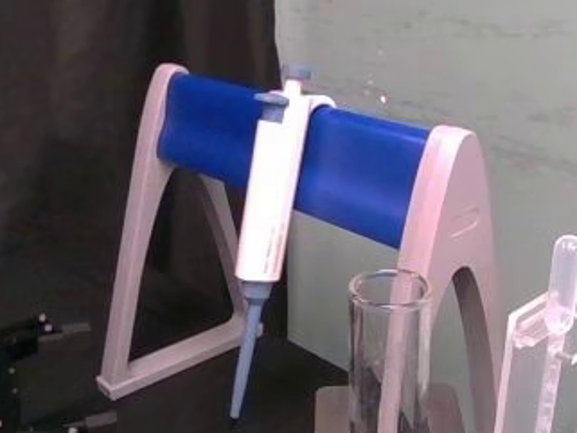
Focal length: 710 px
Estimate the camera's range to the spot at (x=403, y=263).
[A] 38.5 cm [B] 68.7 cm
A
Could you estimate how far the spot at (x=261, y=63) is from the camera?
[A] 373.9 cm [B] 49.4 cm [C] 96.9 cm [D] 190.4 cm
C
For the log: distance between the spot at (x=464, y=169) and the spot at (x=261, y=63)?
[A] 34.5 cm [B] 63.5 cm
B
Answer this for the image: the spot at (x=464, y=169) closer to the camera than the spot at (x=191, y=250)?
[A] No [B] Yes
B
